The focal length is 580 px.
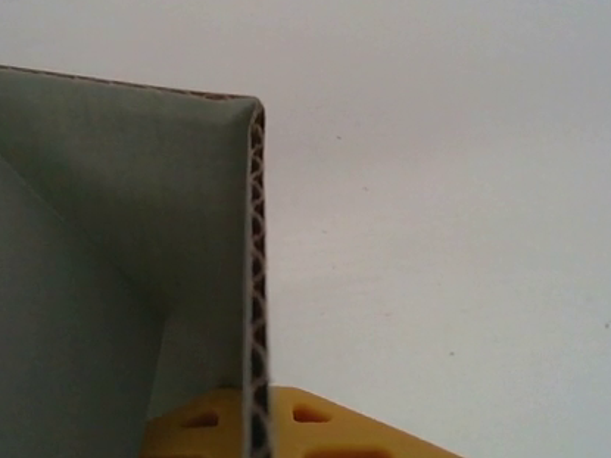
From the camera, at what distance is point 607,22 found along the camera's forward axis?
30.4cm

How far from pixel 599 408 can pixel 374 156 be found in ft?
0.499

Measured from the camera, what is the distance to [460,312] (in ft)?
0.843

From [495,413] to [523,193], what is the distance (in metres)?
0.099

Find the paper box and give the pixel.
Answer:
(80, 236)

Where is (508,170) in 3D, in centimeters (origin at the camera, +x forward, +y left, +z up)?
(27.4, -9.4, 2.8)

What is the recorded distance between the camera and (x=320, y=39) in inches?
10.03

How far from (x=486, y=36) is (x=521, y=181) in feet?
0.238

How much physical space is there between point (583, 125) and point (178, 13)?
201mm

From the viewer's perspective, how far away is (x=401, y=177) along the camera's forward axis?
0.257 metres

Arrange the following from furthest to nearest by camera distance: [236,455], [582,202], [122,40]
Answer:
[582,202] → [122,40] → [236,455]

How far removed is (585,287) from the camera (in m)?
0.278

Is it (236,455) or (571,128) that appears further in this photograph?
(571,128)

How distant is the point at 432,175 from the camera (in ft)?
0.860

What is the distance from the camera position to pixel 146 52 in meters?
0.231

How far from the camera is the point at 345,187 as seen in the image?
249mm

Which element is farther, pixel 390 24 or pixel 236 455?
pixel 390 24

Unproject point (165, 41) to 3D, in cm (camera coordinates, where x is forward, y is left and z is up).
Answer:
(23.4, 5.9, 7.8)
